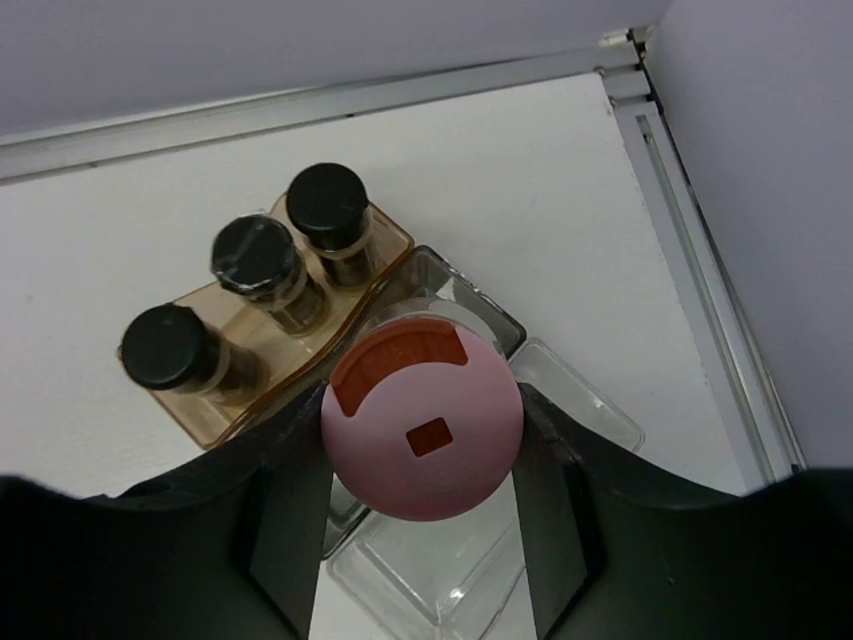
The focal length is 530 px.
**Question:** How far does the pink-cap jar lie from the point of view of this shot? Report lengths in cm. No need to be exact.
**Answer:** 11 cm or so.

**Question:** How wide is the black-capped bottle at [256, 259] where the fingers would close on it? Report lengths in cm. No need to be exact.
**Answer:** Just about 4 cm.

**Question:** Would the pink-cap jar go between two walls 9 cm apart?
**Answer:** yep

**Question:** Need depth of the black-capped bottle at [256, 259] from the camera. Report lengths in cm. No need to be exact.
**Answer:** Roughly 25 cm.

